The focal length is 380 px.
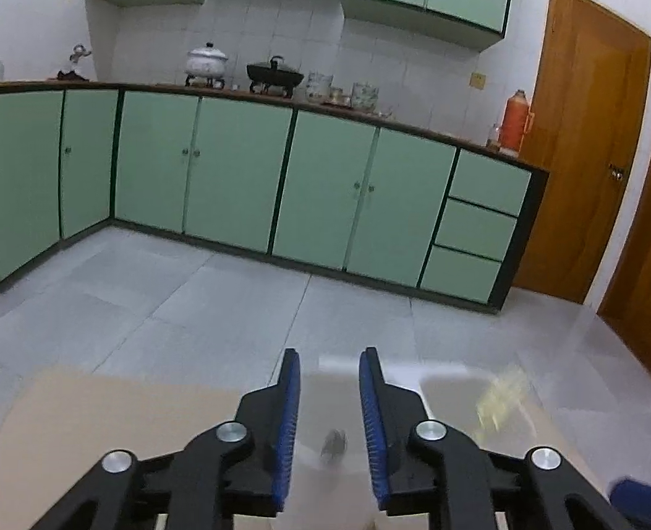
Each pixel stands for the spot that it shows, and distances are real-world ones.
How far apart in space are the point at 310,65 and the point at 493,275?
4.933ft

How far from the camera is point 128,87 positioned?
1.579m

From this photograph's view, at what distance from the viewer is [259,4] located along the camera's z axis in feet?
6.000

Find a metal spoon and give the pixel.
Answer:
[334,444]

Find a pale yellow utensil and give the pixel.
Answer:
[499,397]

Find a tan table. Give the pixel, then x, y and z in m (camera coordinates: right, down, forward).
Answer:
[94,428], at (-0.191, 0.136, 0.251)

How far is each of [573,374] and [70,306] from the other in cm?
210.2

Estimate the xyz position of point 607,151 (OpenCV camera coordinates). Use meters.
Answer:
(1.821, -0.729, 1.871)

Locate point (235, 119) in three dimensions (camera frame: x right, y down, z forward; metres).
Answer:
(-0.407, -0.658, 1.598)

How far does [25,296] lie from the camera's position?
110.7 cm

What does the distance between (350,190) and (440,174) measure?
0.406m

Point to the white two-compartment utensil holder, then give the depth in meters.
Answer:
(447, 385), 0.234 meters

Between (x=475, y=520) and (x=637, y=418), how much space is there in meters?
1.848

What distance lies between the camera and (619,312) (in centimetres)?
207.3

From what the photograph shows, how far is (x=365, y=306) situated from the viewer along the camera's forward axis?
1.657m

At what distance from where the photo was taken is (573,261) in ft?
7.157

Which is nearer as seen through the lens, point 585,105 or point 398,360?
point 398,360

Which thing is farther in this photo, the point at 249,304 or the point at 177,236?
the point at 177,236

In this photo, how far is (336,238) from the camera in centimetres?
175.7

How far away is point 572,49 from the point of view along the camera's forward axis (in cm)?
166.9

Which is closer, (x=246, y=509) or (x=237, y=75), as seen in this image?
(x=246, y=509)
